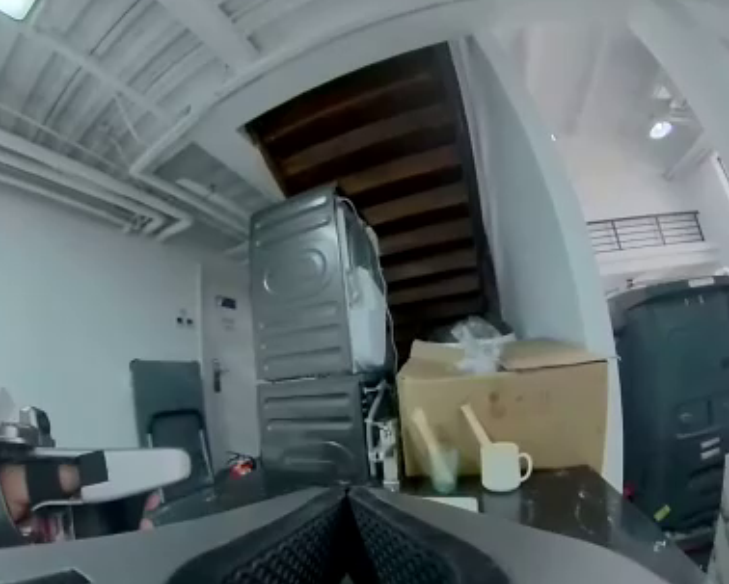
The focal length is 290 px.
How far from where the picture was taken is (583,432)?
1.818 feet

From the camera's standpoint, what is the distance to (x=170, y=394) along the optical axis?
1.850 metres

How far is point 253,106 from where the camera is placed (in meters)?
1.486

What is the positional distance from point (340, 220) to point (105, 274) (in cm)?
193.4

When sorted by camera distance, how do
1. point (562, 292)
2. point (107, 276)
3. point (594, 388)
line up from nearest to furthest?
point (594, 388), point (562, 292), point (107, 276)

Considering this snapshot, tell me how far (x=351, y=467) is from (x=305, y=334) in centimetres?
56.1

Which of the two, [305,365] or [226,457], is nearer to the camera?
[305,365]

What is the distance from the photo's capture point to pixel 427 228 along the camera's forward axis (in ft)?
7.381

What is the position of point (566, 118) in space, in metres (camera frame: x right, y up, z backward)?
(1.686, 1.529, -2.079)

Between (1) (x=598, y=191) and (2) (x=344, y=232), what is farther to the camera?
(1) (x=598, y=191)

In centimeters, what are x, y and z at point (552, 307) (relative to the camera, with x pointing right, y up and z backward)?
(77.2, -4.3, -108.4)

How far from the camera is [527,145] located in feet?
3.399

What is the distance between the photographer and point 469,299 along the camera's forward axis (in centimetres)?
261.7

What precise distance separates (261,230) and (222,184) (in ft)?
3.844

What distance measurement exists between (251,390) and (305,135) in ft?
7.909

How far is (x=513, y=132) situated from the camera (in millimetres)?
1154

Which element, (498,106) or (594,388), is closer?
(594,388)

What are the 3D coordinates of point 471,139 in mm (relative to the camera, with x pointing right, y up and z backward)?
(732, 1070, -1898)

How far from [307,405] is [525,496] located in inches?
33.44

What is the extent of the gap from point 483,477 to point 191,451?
2.193 metres

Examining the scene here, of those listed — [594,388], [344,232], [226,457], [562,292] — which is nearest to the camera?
[594,388]

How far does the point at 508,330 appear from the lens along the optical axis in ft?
5.215

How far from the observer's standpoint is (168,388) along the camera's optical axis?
6.074ft
